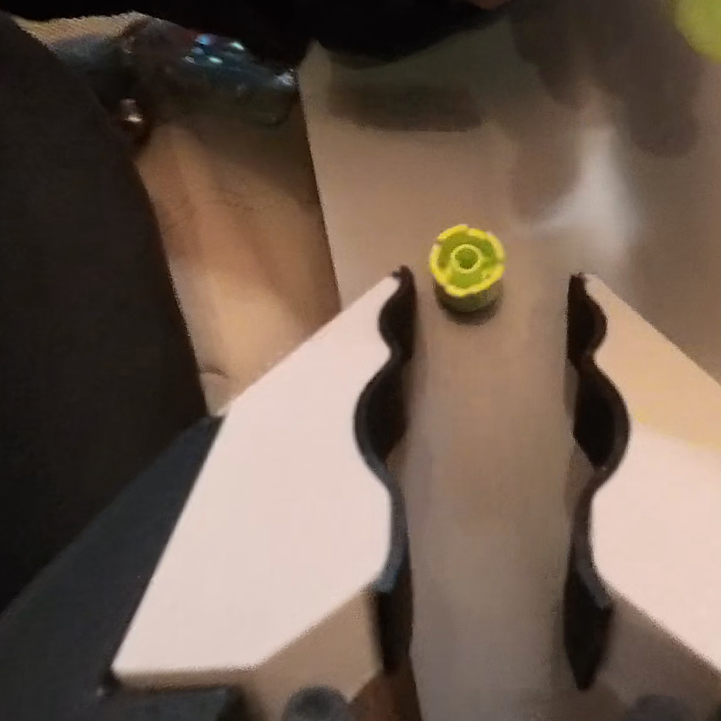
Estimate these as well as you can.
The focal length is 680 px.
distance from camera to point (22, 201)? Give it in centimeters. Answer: 16.4 centimeters.
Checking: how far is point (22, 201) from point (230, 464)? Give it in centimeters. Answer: 10.3 centimeters.
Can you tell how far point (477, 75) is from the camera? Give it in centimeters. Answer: 16.9 centimeters.
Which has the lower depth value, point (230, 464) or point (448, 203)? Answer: Point (230, 464).
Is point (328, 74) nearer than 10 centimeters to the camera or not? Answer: No.
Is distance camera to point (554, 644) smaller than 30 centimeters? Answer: Yes.
